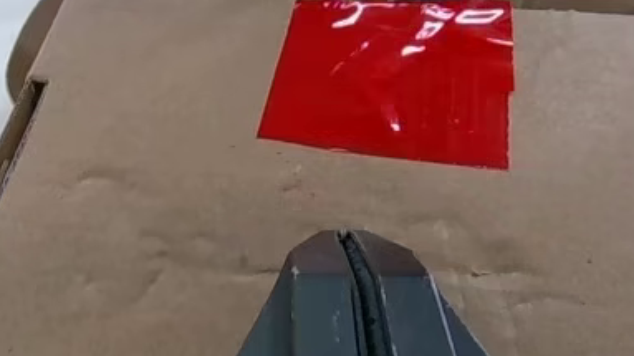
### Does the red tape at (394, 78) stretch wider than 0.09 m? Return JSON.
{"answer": false}

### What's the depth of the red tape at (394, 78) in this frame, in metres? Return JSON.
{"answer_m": 0.118}

